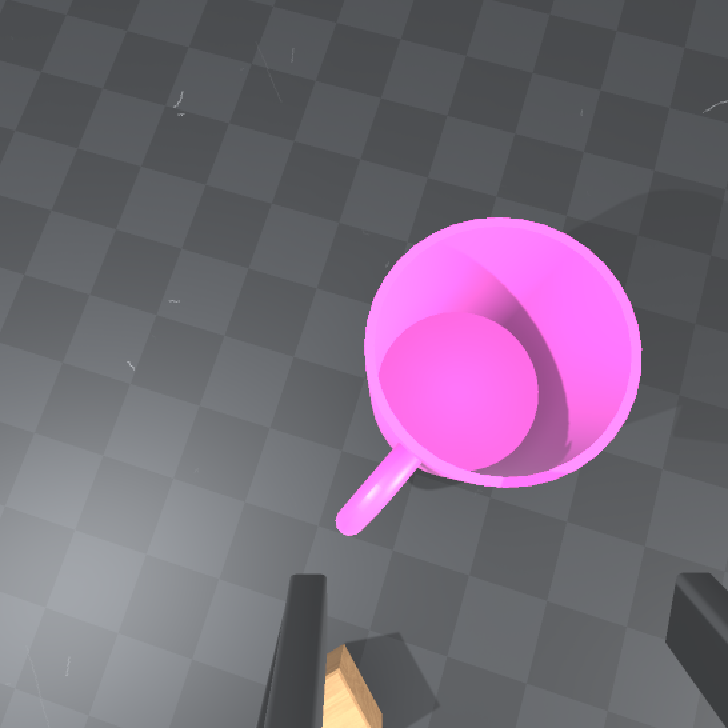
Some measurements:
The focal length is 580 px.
Query: how much behind the block seen at [348, 700] is the surface at [696, 444]
Options: 4 inches | 2 inches
Result: 2 inches
Query: How far is the mug seen at [495, 360] located from the block seen at [348, 700]?
Options: 6 inches | 3 inches
Result: 6 inches
Query: Compared with the surface at [356, 575], is the surface at [20, 47] closer to the camera?
Options: No | Yes
Result: No
